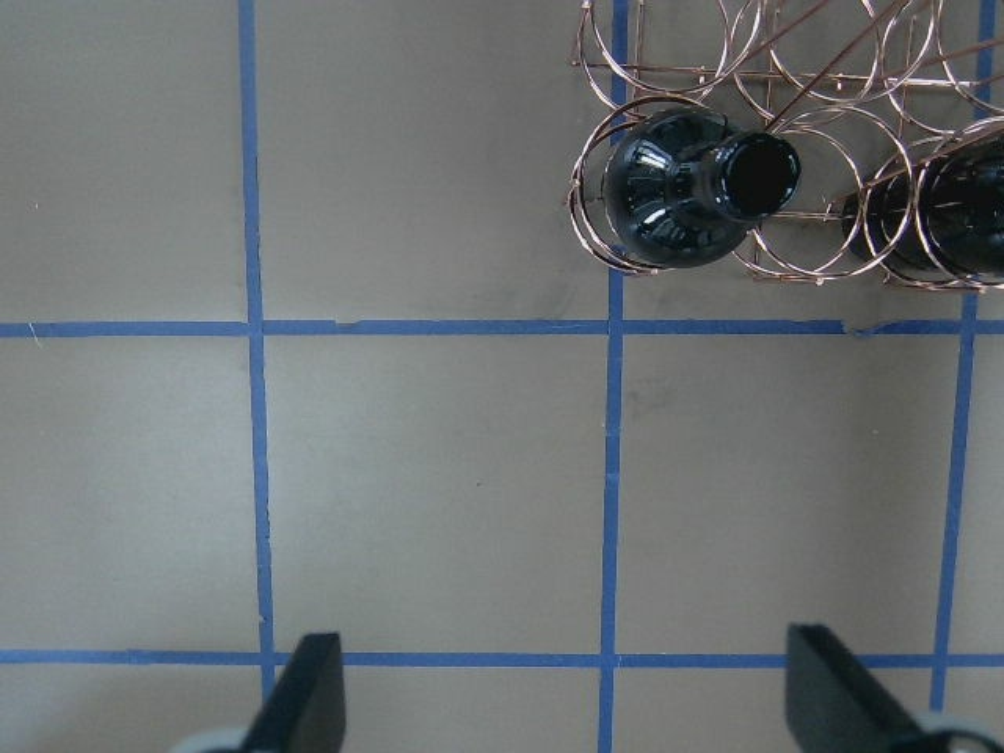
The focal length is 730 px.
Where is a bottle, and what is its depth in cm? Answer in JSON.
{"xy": [692, 181], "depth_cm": 28.3}
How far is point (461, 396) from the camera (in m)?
0.494
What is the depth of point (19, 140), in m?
0.477
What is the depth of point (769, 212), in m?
0.234
